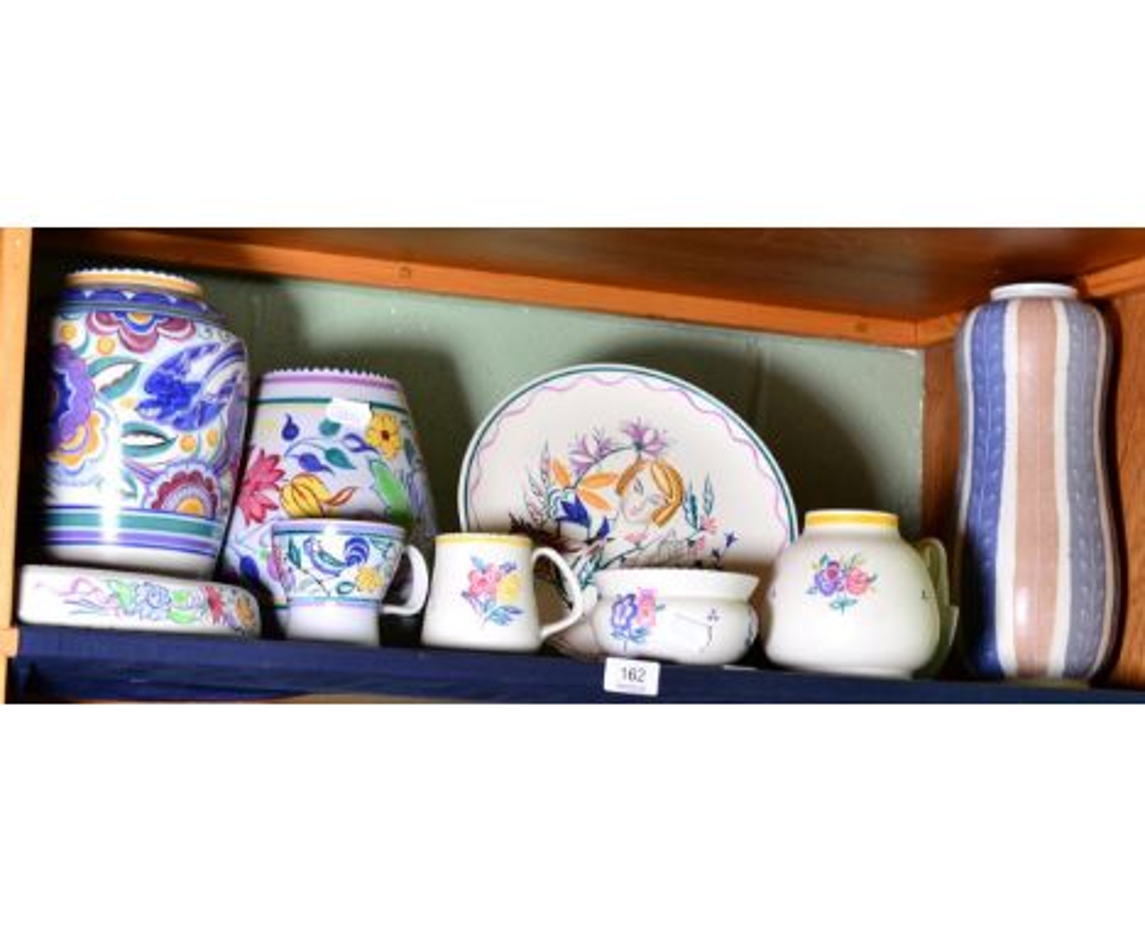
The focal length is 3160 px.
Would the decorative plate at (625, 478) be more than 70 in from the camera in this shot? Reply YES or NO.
YES.
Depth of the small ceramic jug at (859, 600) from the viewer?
240.9 cm or so.
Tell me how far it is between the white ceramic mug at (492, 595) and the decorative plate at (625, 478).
About 22.7 cm, straight-line.
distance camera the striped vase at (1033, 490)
Estimated at 254.1 cm.
